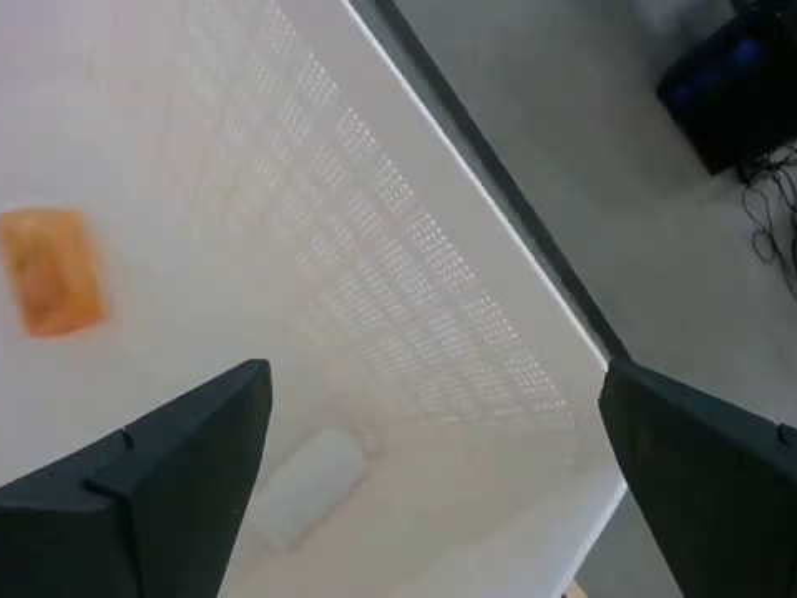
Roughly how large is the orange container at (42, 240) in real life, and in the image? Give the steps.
Actual span ≈ 7.3 cm
Opposite edges: (32, 209), (71, 331)
Apparent span = √((71 - 32)² + (331 - 209)²) = 128 px
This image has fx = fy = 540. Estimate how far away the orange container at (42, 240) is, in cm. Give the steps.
Distance = focal length · actual span / apparent span = 540 · 7.3 / 128 = 30.8 cm
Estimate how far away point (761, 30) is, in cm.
188.8
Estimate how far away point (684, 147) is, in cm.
220.1
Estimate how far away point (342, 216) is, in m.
0.258
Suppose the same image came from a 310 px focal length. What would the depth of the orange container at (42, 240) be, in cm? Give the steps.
Distance = focal length · actual span / apparent span = 310 · 7.3 / 128 = 17.7 cm
